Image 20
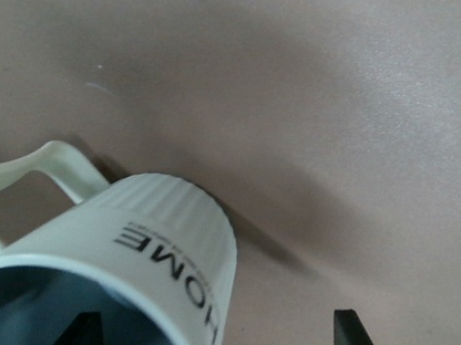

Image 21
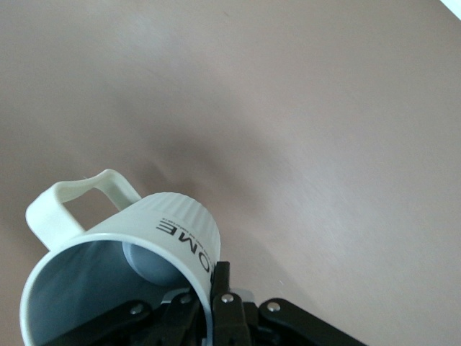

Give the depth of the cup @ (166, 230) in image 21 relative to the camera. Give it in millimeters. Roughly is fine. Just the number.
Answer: 130
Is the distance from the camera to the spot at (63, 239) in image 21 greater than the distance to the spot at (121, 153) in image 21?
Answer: No
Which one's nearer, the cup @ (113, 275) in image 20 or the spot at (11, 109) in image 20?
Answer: cup @ (113, 275) in image 20
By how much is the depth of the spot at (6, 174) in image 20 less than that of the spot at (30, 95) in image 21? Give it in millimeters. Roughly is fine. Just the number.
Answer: 123
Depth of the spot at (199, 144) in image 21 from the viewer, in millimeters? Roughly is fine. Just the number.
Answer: 292
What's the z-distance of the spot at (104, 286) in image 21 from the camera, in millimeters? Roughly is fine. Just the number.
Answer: 176
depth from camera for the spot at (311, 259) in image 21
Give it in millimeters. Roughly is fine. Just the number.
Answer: 287
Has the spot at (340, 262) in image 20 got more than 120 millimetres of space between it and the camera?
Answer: Yes
